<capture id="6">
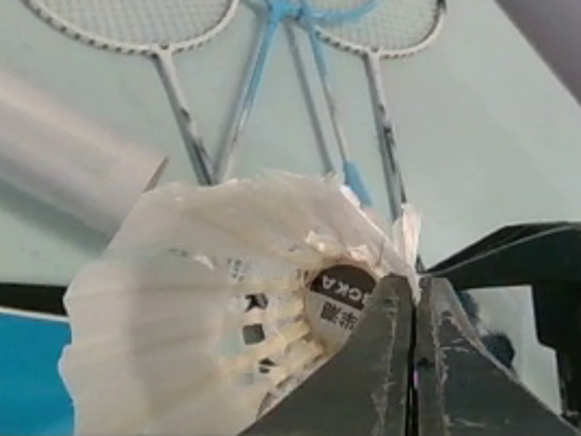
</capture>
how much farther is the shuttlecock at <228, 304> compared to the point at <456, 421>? From the camera, the shuttlecock at <228, 304> is more distant than the point at <456, 421> by 8.6 cm.
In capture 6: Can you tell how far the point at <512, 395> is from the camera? From the lens, the point at <512, 395> is about 9.1 cm away.
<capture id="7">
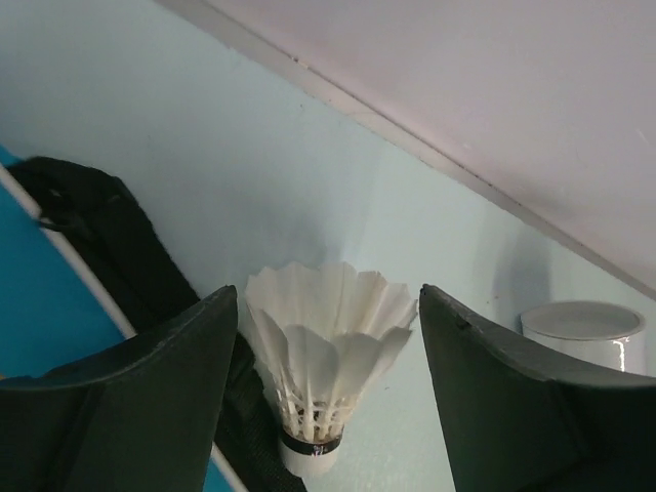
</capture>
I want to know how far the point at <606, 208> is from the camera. The image puts the point at <606, 208> at a depth of 24.0 cm.
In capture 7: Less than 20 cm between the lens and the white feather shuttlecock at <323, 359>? yep
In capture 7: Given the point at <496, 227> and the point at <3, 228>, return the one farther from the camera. Of the point at <496, 227> and the point at <3, 228>, the more remote from the camera is the point at <496, 227>.
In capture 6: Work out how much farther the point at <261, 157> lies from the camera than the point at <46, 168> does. Compared with the point at <46, 168>, the point at <261, 157> is farther from the lens by 12.0 cm.
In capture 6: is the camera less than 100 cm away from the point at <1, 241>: yep
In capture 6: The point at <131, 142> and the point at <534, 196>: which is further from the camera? Ranking the point at <131, 142> and the point at <534, 196> by depth, the farther comes out as the point at <534, 196>.
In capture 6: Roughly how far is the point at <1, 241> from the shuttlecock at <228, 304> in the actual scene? The distance from the point at <1, 241> to the shuttlecock at <228, 304> is 45.0 cm.
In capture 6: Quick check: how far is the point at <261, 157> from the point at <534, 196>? In the real scene, the point at <261, 157> and the point at <534, 196> are separated by 27.1 cm, point to point.
